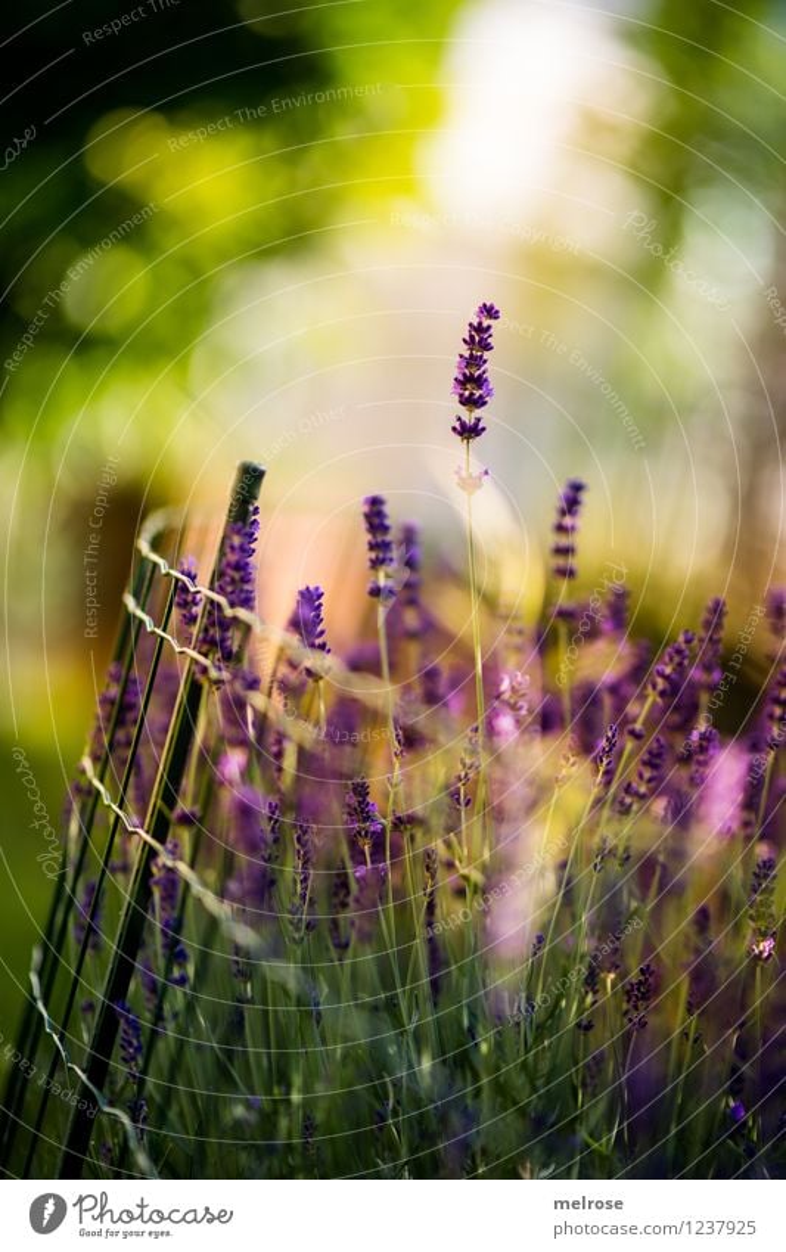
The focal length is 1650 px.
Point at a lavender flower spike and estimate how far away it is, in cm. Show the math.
Location: (474, 373)
Endpoints: (466, 443), (484, 304)
Span in the image = √((484 − 466)² + (443 − 304)²) = 140 px
Physical span ≈ 5.0 cm
Depth = focal length × physical span ÷ span in the image = 1650 × 5.0 ÷ 140 = 58.9 cm
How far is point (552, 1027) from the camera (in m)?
0.598
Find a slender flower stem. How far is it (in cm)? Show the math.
Location: (477, 661)
Endpoints: (465, 440), (485, 858)
Span in the image = √((485 − 465)² + (858 − 440)²) = 418 px
Physical span ≈ 15.3 cm
Depth = focal length × physical span ÷ span in the image = 1650 × 15.3 ÷ 418 = 60.4 cm
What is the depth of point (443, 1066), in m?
0.592
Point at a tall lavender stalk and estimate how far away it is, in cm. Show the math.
Location: (469, 484)
Endpoints: (478, 307), (487, 851)
Span in the image = √((487 − 478)² + (851 − 307)²) = 544 px
Physical span ≈ 19.3 cm
Depth = focal length × physical span ÷ span in the image = 1650 × 19.3 ÷ 544 = 58.5 cm
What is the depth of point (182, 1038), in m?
0.609
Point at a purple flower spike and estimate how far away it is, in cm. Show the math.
Location: (233, 586)
Endpoints: (218, 659), (255, 505)
Span in the image = √((255 − 218)² + (659 − 505)²) = 158 px
Physical span ≈ 5.3 cm
Depth = focal length × physical span ÷ span in the image = 1650 × 5.3 ÷ 158 = 55.3 cm
